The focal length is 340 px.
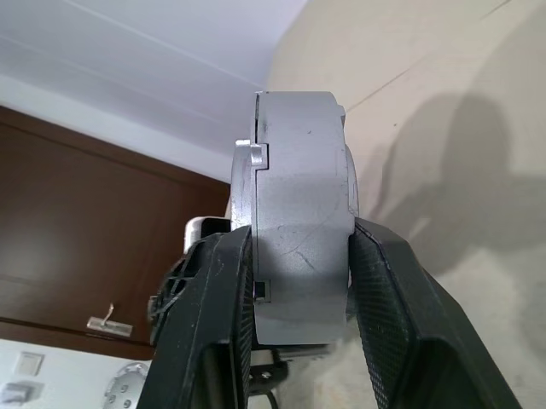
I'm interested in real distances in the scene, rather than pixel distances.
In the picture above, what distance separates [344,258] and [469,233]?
107mm

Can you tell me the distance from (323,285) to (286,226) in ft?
0.065

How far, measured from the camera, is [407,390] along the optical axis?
0.208 feet

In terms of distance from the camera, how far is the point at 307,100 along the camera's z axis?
4.27 inches

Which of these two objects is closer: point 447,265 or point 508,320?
point 508,320

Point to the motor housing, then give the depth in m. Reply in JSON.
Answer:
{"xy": [294, 247], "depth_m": 0.090}

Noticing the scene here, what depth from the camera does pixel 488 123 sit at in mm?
171

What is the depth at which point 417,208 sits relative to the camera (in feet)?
0.662

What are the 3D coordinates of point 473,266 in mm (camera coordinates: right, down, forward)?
(95, 30, 156)

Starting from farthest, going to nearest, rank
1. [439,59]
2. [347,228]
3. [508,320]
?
[439,59] → [508,320] → [347,228]

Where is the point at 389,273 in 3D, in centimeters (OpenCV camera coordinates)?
(2.5, 1.4, 6.9)

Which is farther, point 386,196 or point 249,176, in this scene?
point 386,196

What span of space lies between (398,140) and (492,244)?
0.106 m

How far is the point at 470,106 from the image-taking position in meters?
0.185

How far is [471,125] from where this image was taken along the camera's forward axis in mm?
181

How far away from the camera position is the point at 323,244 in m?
0.090

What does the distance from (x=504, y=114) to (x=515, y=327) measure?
0.327 ft

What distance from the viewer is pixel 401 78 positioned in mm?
252
